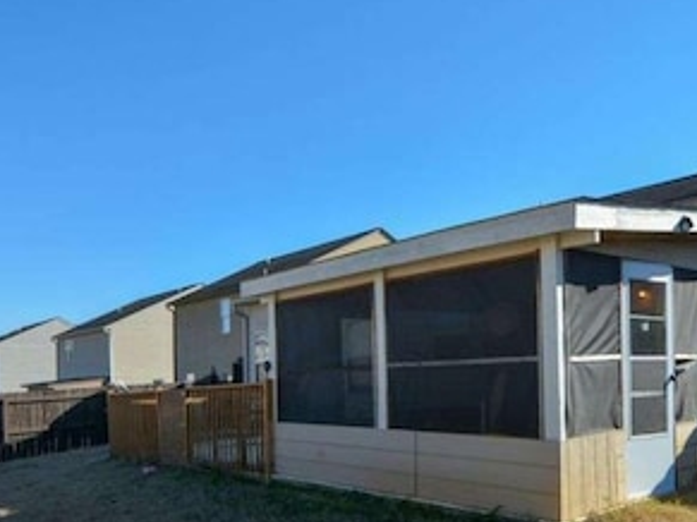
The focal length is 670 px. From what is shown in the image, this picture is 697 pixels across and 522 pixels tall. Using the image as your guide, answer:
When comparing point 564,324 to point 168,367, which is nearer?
point 564,324

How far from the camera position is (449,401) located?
6.72 meters

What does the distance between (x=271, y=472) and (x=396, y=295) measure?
3.72 m

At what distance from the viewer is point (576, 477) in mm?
5609

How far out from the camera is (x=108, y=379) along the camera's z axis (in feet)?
99.0

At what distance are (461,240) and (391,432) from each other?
238 centimetres

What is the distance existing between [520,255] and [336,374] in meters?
3.19

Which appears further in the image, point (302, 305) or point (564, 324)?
point (302, 305)

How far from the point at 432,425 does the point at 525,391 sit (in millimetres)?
1342

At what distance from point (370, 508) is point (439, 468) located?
0.92 metres

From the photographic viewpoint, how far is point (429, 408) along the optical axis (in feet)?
22.8

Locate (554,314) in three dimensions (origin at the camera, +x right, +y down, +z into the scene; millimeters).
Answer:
(1817, 489, 5725)

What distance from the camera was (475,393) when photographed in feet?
21.1

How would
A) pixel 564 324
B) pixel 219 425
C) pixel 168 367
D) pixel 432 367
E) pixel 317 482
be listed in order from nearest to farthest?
pixel 564 324, pixel 432 367, pixel 317 482, pixel 219 425, pixel 168 367

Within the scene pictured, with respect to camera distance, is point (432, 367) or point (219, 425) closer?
point (432, 367)

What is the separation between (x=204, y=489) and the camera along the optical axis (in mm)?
9142

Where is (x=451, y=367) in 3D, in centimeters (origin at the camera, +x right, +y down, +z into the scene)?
(107, 111, 671)

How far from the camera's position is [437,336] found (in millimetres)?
6933

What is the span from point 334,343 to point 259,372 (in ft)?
9.42

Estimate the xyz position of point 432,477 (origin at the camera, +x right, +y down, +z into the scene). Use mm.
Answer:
(905, 2325, 6827)

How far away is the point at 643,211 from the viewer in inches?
233

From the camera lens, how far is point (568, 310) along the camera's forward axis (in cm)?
581

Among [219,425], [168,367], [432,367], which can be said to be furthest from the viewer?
[168,367]
